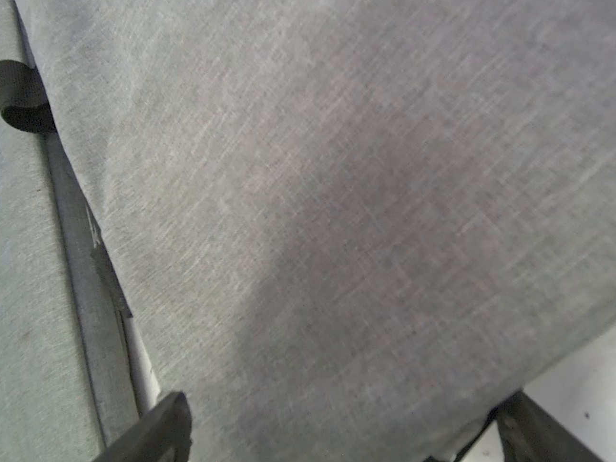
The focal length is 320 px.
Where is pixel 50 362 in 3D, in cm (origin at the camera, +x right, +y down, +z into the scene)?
(-13.8, 6.6, 19.0)

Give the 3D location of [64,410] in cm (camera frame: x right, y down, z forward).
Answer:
(-12.5, 8.7, 18.1)

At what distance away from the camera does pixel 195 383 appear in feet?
0.43

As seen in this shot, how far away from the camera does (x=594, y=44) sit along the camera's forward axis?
0.228 ft

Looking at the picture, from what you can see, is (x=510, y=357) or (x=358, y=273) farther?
(x=358, y=273)

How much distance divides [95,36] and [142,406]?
0.647 feet

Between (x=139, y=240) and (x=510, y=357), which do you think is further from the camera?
(x=139, y=240)

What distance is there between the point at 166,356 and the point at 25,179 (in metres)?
0.17

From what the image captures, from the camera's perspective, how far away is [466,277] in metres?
0.09

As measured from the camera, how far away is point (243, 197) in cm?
12.3

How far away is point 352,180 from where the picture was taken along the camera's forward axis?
10.2cm

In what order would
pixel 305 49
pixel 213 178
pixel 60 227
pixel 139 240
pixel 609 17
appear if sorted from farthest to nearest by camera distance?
1. pixel 60 227
2. pixel 139 240
3. pixel 213 178
4. pixel 305 49
5. pixel 609 17

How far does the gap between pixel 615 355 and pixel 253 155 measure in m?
0.13

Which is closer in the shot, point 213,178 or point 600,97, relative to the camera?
point 600,97

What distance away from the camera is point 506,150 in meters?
0.08

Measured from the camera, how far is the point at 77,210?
8.72 inches

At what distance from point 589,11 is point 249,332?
0.13 metres

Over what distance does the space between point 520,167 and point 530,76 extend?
0.072ft

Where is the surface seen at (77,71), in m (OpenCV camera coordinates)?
(-0.130, -0.085, 0.197)

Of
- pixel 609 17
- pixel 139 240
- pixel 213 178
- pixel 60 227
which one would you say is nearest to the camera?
pixel 609 17

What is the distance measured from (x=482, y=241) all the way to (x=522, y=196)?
1.5cm

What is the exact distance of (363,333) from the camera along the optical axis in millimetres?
99

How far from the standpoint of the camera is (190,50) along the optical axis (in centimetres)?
14.4
